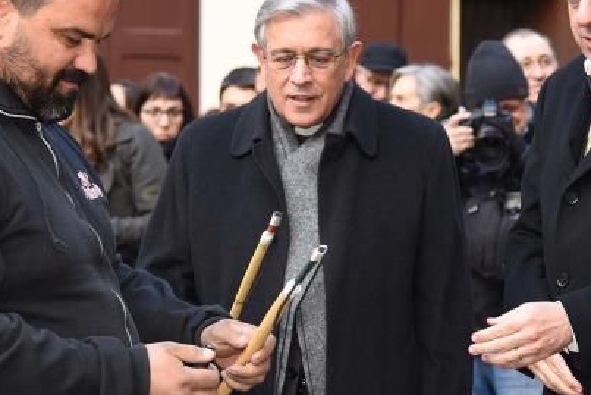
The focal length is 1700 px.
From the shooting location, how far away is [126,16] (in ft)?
45.9

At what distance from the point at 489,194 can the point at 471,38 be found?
9098mm

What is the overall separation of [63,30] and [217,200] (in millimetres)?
1076

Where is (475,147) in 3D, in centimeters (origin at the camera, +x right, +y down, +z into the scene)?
(71, -20, 673)

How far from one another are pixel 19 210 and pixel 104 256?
33 centimetres

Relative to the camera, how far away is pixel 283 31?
410cm

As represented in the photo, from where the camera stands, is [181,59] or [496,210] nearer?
[496,210]

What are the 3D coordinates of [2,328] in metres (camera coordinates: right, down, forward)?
(-0.51, 0.23, 3.00)

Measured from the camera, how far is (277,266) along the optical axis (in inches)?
163

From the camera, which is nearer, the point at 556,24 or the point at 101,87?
the point at 101,87

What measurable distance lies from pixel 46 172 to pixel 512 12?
1299 centimetres

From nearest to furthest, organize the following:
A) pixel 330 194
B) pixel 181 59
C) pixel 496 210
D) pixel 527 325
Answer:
pixel 527 325
pixel 330 194
pixel 496 210
pixel 181 59

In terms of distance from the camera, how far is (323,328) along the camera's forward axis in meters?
4.12

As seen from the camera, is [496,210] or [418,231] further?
[496,210]

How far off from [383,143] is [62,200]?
1147 millimetres

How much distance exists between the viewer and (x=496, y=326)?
3569mm

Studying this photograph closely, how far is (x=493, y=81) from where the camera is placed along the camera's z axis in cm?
717

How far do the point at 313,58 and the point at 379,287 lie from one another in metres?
0.58

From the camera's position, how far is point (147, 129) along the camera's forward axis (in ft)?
25.0

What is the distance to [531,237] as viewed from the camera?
13.4ft

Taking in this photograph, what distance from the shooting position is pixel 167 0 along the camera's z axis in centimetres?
1414

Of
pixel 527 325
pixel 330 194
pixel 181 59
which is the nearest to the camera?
pixel 527 325

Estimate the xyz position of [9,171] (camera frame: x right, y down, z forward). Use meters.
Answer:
(-0.52, -0.05, 3.18)
